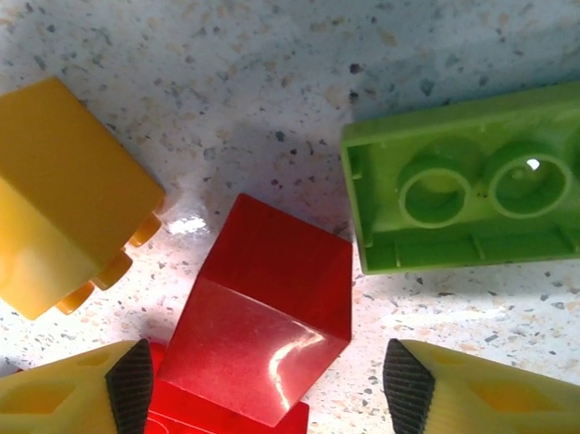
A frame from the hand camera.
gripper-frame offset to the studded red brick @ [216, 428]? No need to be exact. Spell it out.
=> Left: two centimetres, down: four centimetres, forward: one centimetre
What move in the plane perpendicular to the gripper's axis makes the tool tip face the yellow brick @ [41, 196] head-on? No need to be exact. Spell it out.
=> Left: four centimetres, up: four centimetres
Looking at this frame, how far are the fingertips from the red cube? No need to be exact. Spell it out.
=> Two centimetres
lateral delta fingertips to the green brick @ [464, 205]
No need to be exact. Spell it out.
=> Right: four centimetres
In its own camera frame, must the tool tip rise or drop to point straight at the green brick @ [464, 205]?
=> Up
